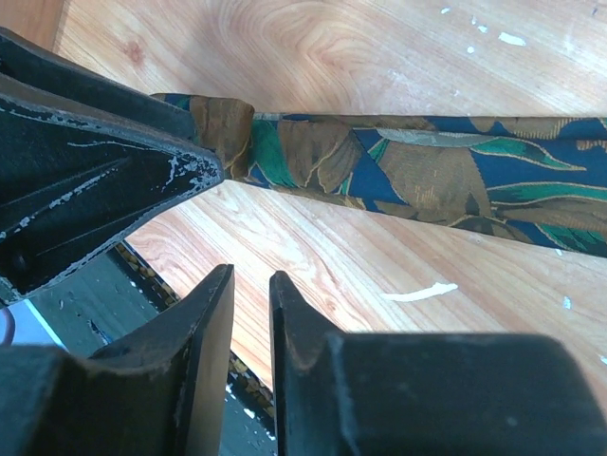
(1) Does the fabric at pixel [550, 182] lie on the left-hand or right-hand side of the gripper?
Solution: Hmm, right.
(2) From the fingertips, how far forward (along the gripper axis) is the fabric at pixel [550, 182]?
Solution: About 0.6 inches along the axis.
